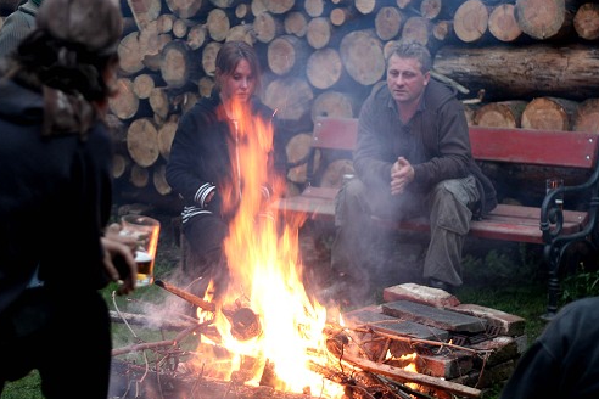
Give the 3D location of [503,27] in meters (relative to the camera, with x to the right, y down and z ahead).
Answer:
(1.64, -1.39, 7.50)

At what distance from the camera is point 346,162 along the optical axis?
8.25 meters

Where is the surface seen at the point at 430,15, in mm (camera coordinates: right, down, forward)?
(1114, -1571, 7927)

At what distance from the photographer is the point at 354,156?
7093 millimetres

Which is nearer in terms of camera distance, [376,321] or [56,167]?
[56,167]

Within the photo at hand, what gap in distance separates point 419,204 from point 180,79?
10.2ft

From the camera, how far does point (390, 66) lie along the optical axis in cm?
677

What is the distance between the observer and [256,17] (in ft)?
28.0

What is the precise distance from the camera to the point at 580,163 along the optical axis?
22.8 feet

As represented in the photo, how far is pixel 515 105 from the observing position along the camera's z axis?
7594 mm

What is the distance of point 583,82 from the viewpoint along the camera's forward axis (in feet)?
23.8

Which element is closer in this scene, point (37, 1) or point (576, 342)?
point (576, 342)

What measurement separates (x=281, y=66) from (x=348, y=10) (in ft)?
2.65

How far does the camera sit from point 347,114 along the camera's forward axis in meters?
8.34

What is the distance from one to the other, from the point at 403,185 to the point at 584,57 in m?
1.86

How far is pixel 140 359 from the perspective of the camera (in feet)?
17.6

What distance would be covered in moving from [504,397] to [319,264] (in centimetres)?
530

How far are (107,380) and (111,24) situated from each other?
1.10 meters

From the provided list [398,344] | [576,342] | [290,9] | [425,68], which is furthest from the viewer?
[290,9]

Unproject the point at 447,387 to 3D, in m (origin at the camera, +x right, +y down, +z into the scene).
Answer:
(0.71, 0.90, 4.49)

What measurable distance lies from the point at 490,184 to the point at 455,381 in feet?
8.26

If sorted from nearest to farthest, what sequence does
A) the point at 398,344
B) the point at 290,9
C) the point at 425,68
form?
1. the point at 398,344
2. the point at 425,68
3. the point at 290,9

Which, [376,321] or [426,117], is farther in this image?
[426,117]
